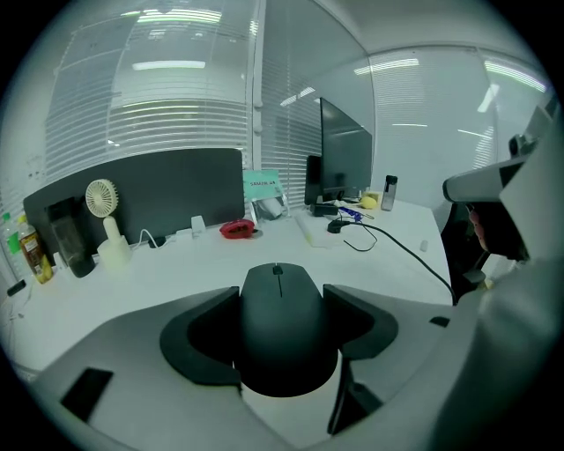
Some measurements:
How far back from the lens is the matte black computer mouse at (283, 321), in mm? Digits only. 69
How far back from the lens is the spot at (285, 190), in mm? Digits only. 593
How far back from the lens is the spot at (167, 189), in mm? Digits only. 288
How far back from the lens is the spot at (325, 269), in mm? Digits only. 247
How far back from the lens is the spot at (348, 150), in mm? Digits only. 538
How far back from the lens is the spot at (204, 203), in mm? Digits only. 362
